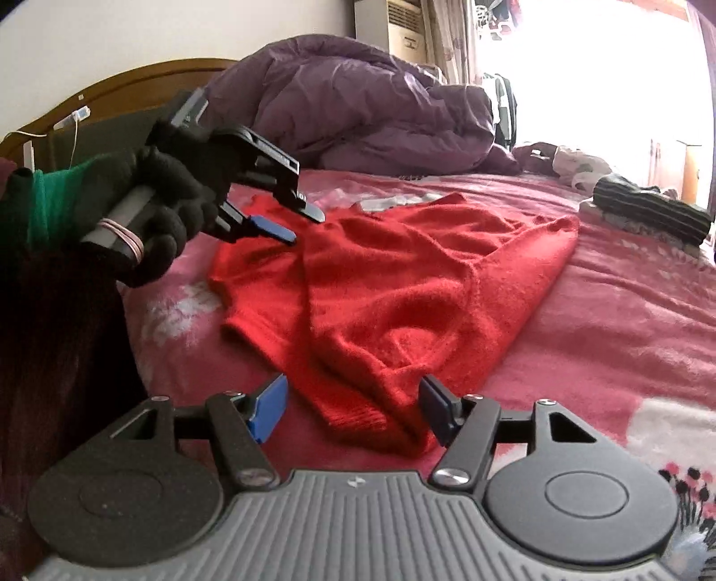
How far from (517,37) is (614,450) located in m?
3.719

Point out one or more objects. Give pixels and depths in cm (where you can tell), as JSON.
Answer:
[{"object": "pink bedspread", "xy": [627, 313], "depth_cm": 20.0}, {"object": "red knitted sweater", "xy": [403, 286]}, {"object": "purple quilt", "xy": [358, 107], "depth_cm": 75.5}, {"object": "wooden headboard", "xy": [134, 85], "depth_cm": 97.5}]

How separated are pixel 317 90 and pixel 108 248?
79.0cm

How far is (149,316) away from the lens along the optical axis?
25.7 cm

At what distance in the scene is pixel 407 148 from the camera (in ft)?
2.413

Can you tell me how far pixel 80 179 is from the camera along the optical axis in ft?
0.542

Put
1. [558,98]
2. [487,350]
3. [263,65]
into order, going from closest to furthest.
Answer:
[487,350], [263,65], [558,98]

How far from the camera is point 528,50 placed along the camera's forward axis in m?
2.239

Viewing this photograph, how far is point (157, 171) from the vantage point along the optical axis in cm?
20.2

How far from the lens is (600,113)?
2175mm

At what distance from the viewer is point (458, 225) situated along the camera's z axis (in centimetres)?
35.3

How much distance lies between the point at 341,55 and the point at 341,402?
3.585 ft

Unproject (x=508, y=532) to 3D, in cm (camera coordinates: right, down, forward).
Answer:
(2.5, 3.7, 4.0)

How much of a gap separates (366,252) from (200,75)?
1.559 m

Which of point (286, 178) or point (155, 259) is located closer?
point (155, 259)

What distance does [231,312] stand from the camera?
231 mm

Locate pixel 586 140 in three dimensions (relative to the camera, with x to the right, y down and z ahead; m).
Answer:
(2.291, -1.600, 2.410)

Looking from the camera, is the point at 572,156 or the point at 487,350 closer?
the point at 487,350
